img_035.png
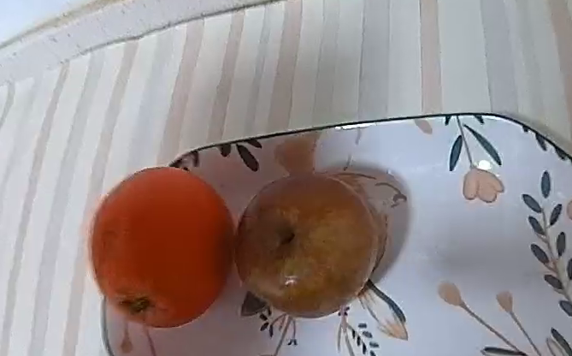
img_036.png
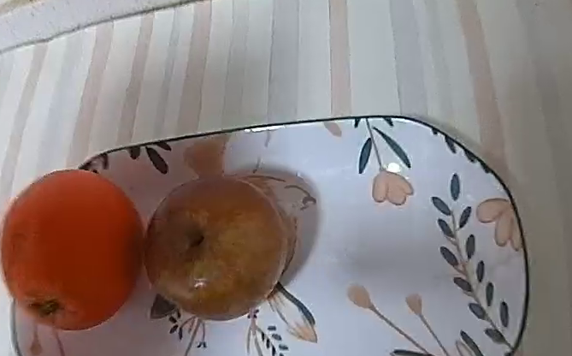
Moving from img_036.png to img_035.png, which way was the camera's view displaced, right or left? left
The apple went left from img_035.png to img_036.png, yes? yes
